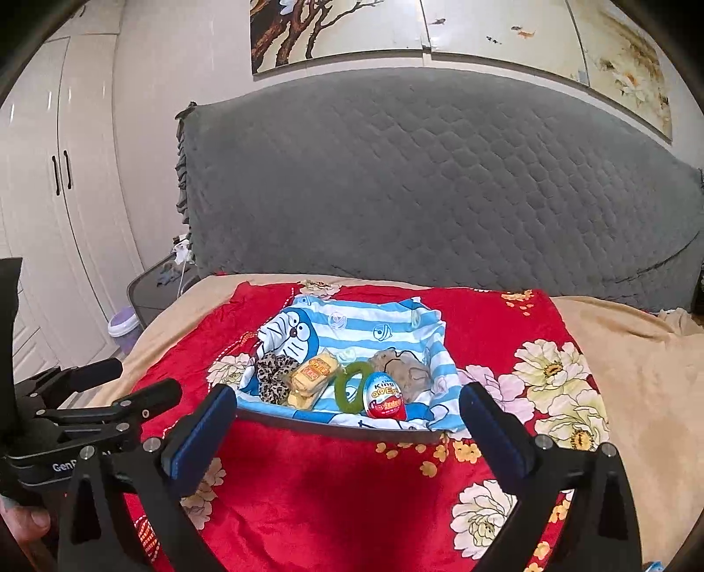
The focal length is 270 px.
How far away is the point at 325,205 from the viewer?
0.67 m

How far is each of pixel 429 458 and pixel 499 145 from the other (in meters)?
0.68

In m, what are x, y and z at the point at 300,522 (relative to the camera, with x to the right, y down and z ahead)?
(-0.058, 0.249, 0.235)

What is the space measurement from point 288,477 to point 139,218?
1.61 metres

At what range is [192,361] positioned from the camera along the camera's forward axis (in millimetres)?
453

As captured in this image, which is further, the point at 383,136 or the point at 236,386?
the point at 383,136

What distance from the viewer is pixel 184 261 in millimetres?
972

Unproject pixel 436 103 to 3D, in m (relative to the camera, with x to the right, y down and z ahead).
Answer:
(0.207, -0.496, 0.496)

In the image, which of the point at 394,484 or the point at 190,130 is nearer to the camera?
the point at 394,484

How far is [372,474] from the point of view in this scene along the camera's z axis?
289 mm

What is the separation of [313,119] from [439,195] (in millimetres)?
383

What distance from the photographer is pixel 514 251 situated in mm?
603

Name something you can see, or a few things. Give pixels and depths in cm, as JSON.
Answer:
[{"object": "tray", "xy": [333, 429], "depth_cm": 32.9}, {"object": "leopard scrunchie", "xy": [273, 379], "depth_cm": 39.4}]

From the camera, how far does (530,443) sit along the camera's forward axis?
0.06 metres

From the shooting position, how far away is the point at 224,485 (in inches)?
10.74

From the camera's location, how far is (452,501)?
236 millimetres

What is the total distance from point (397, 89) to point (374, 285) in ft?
1.71

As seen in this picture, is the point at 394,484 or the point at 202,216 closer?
the point at 394,484
